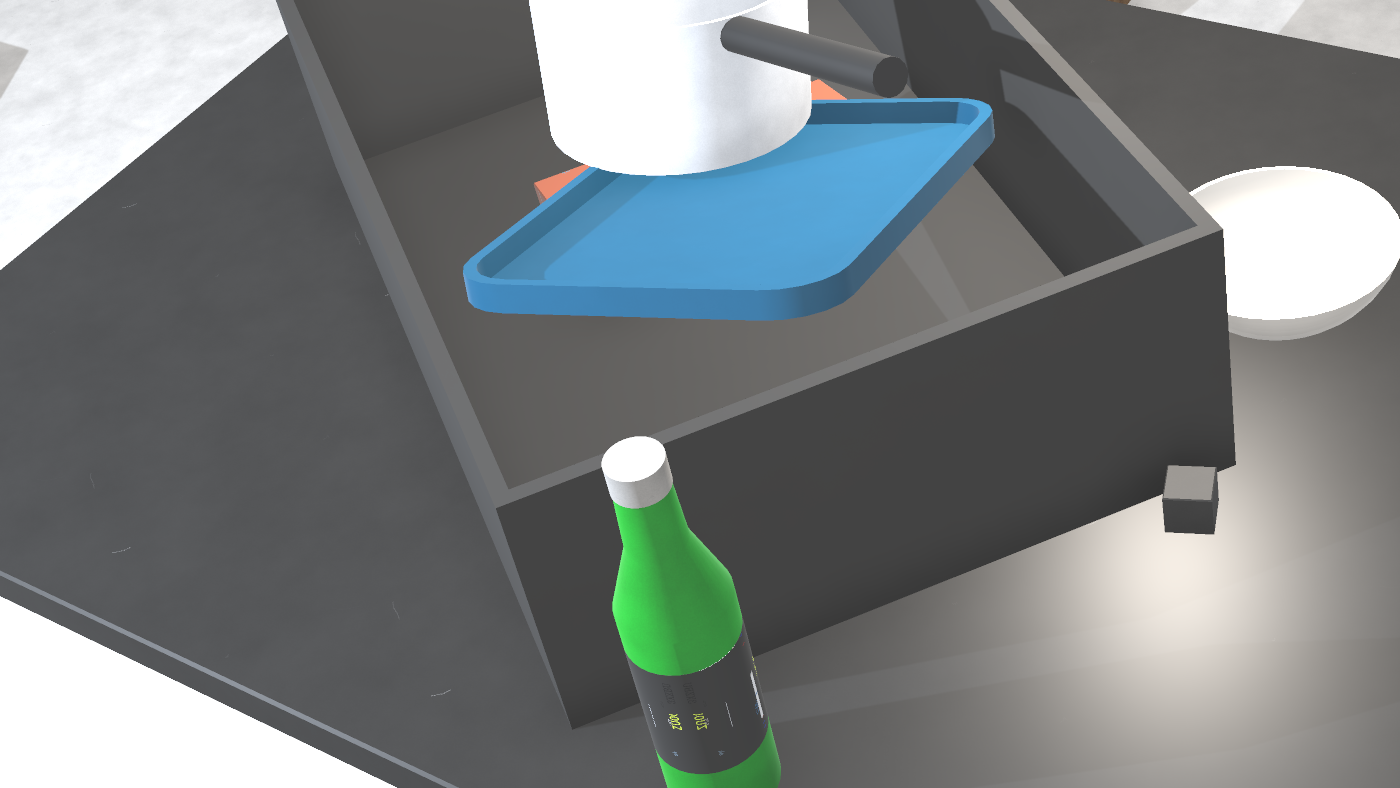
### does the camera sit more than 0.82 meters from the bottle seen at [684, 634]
Yes

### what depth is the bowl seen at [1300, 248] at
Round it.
1.4 meters

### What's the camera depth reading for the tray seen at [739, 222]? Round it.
1.3 meters

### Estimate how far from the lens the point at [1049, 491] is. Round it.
1.3 meters

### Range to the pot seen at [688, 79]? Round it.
1.4 meters

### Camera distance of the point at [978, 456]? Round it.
1.3 meters

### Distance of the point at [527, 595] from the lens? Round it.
1.2 meters

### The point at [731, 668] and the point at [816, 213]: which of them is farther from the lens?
The point at [816, 213]

